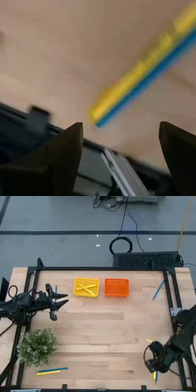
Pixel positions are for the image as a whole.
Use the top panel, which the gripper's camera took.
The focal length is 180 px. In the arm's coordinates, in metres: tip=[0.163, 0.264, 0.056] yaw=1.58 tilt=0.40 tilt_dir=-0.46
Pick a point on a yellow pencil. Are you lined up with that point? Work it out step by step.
Yellow pencil: pixel (147, 69)
Going straight down, the gripper lands at: (129, 71)
Offset right in the image: about 0.015 m
Offset up in the image: about 0.004 m
Image right, in the arm's axes = (cos(yaw), sin(yaw)) = (cos(1.58), sin(1.58)) = (-0.009, 1.000)
Image up, in the arm's axes = (-sin(yaw), cos(yaw)) = (-1.000, -0.009)
Move = offset right * image right + offset up * image up = 0.015 * (-0.009, 1.000) + 0.004 * (-1.000, -0.009) = (-0.004, 0.015) m
New position = tip + move = (0.163, 0.264) + (-0.004, 0.015) = (0.159, 0.279) m
Distance to move = sqrt((-0.004)^2 + 0.015^2) = 0.016 m
Lined up (within 0.02 m)? 0.016 < 0.02, so yes
